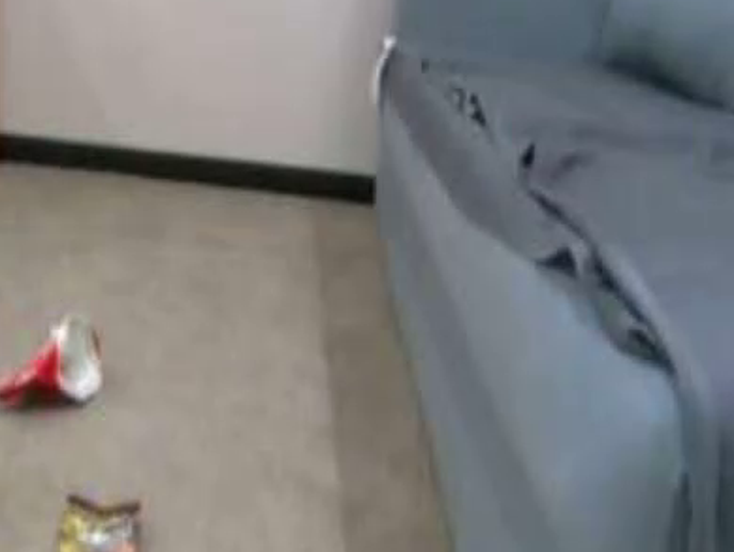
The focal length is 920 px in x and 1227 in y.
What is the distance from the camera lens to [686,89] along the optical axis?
1406 mm

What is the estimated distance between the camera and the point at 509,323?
2.294ft

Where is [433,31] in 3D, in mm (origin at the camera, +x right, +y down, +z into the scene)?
(125, -349, 1792)

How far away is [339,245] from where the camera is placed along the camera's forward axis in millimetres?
1754

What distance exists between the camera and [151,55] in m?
1.913

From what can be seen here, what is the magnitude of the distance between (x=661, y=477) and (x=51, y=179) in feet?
5.246

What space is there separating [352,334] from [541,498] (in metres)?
0.803

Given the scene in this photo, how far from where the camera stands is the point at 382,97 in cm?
159.5

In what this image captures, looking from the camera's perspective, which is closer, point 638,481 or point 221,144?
point 638,481

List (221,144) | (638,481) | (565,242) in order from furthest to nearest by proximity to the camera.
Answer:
(221,144) → (565,242) → (638,481)

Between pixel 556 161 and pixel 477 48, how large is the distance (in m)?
0.994

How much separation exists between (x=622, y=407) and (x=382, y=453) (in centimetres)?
62.1

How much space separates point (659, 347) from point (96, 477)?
0.650 meters

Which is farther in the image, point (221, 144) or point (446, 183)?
point (221, 144)

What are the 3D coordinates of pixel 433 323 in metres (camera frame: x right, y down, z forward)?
(0.075, 0.041, 1.063)

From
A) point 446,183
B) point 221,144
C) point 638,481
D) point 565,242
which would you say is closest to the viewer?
point 638,481

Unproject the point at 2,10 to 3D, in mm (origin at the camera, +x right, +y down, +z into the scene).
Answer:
(-757, -414, 1872)

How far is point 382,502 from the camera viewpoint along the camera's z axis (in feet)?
3.370

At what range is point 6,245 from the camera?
1513 mm

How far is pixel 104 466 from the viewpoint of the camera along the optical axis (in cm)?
99.3

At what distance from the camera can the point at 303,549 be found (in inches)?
36.54

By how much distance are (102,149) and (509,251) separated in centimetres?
139.5
